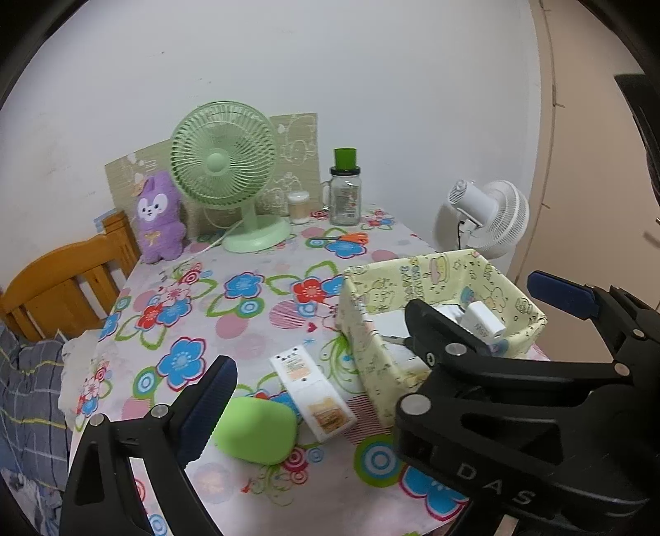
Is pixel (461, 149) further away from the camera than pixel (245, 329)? Yes
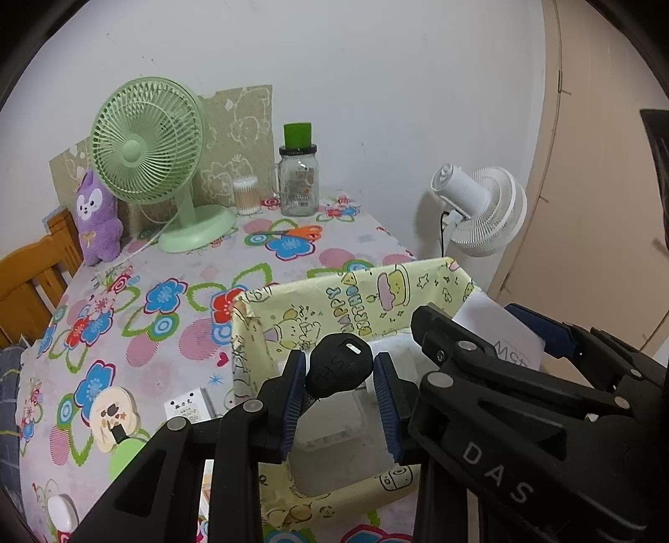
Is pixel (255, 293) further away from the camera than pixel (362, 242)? No
